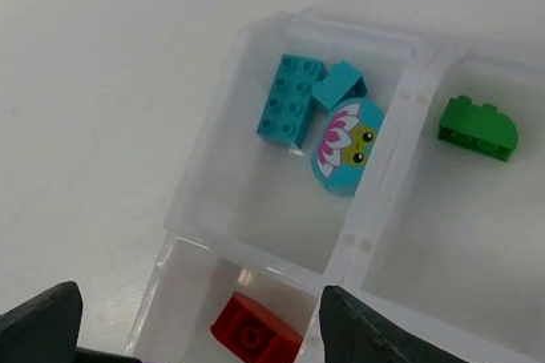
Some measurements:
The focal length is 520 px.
To get farther from the green brick seen at (479,128), which way should the gripper slide sideways in the camera's view, right or left?
left
If someone who confuses left with right were asked to point at the object on the left here, which would they point at, the red brick seen at (255,335) or the green brick seen at (479,128)?
the green brick
